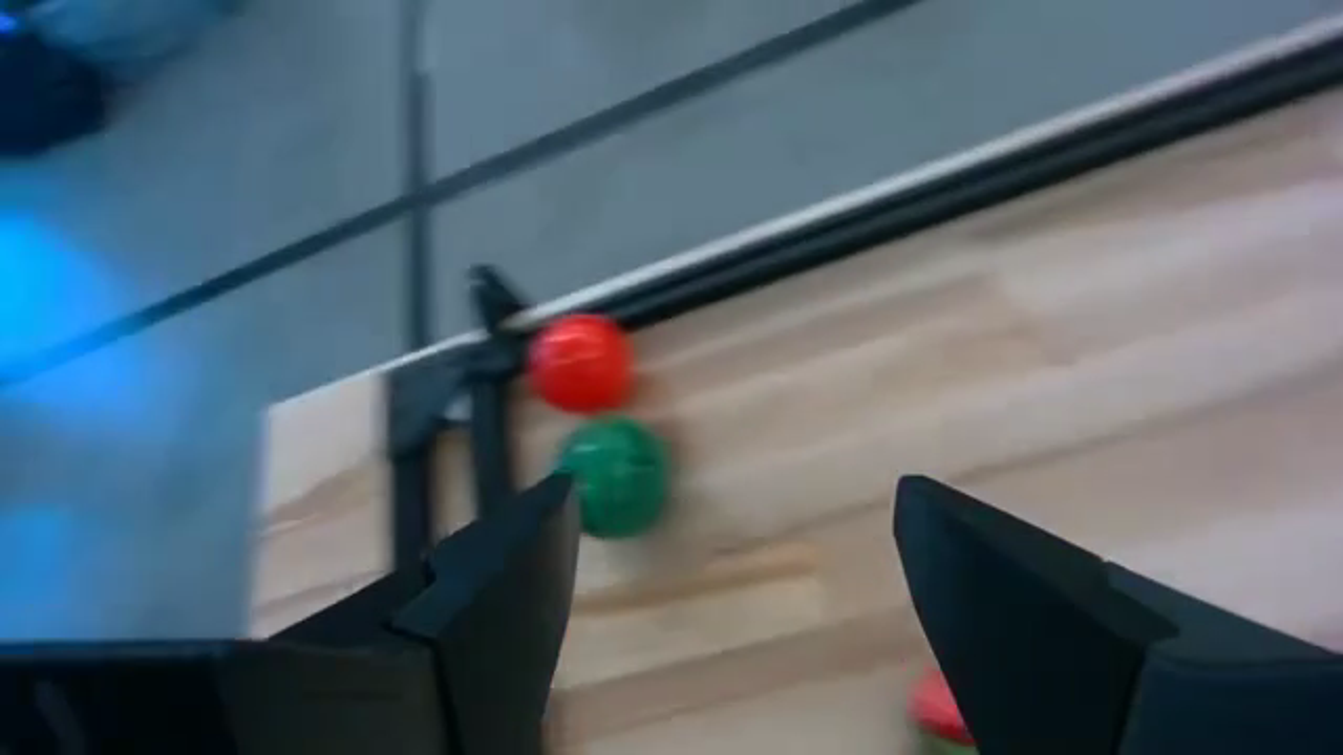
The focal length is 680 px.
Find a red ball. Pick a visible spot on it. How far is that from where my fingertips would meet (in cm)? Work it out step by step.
Where the fingertips would meet: at (740, 503), depth ≈ 11.0 cm
Red ball: at (580, 359), depth ≈ 36.4 cm
Ahead = object depth - fingertip depth = 36.4 - 11.0 = 25.4 cm
Right of the fingertips ≈ -6.2 cm
Down from the fingertips ≈ -3.3 cm
Total distance = √(ahead² + right² + down²) = √(25.4² + (-6.2)² + (-3.3)²) = 26.4 cm
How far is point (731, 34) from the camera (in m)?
1.711
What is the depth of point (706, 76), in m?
1.698
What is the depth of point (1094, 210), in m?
0.350
